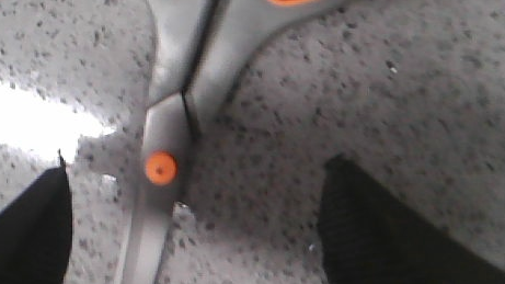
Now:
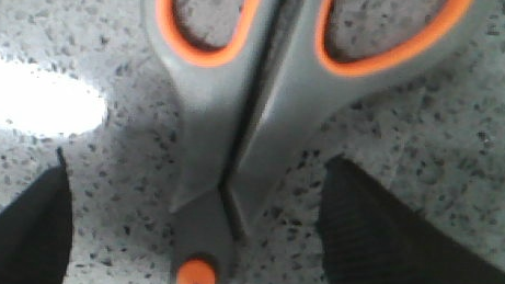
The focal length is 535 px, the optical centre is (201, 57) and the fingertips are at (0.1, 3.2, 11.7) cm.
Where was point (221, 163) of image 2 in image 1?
[185, 74]
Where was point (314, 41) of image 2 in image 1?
out of view
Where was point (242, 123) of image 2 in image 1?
[202, 41]
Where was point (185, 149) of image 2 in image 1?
[156, 61]
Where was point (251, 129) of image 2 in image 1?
[209, 47]
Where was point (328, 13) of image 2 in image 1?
out of view
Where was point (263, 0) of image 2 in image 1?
out of view
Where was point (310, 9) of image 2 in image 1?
out of view
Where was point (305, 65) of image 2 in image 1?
out of view
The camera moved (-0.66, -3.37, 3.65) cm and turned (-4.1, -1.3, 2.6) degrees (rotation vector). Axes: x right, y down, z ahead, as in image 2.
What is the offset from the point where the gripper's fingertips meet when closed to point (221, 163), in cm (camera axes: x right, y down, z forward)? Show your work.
In image 1: (185, 74)
Lens distortion: small
Without the rotation = (185, 74) rotated by (4.1, 1.3, -2.6) degrees = (197, 36)
Parallax in y = 36 − 163 = -127 px
Pixels from centre = 36 − 57 = -21 px
Depth = (focal length × move down − pixels from centre × move ahead) ÷ parallax = (535 × (-3.37) − (-21) × 3.65) ÷ (-127) = (-1802.95 − (-76.65)) ÷ (-127) = -1726.3 ÷ (-127) = 13.6 cm
Right of the camera = (x − centre x) × depth ÷ focal length = (221 − 201) × 13.6 ÷ 535 = 0.5 cm
Down from the camera = (y − centre y) × depth ÷ focal length = (163 − 57) × 13.6 ÷ 535 = 2.7 cm
Offset = (right, down, depth) − fingertips = (0.5, 2.7, 13.6) − (0.1, 3.2, 11.7) = (0.4, -0.5, 1.9) cm
Between the fingers? no
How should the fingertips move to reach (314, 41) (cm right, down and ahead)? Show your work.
In image 1: out of view, so can't triangulate
Depth by eye ≈ 12.7 cm
Right of the camera = (x − centre x) × depth ÷ focal length = (314 − 201) × 12.7 ÷ 535 = 2.7 cm
Down from the camera = (y − centre y) × depth ÷ focal length = (41 − 57) × 12.7 ÷ 535 = -0.4 cm
Offset = (right, down, depth) − fingertips = (2.7, -0.4, 12.7) − (0.1, 3.2, 11.7) = (2.6, -3.6, 1.0) cm
Between the fingers? no
